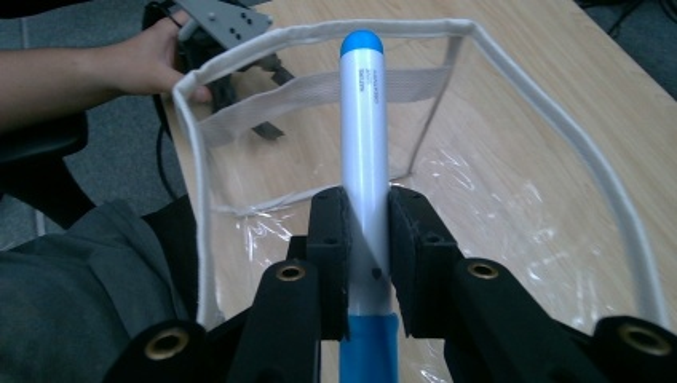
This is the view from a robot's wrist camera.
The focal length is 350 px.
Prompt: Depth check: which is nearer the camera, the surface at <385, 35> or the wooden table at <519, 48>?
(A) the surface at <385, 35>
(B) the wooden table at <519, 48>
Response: (A)

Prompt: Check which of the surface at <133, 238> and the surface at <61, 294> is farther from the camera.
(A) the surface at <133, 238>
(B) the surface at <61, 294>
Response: (A)

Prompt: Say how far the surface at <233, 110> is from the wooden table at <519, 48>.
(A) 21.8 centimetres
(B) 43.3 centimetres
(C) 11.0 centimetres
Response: (B)

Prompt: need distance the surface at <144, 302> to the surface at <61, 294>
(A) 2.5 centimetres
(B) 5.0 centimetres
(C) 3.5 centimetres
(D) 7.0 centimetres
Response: (D)

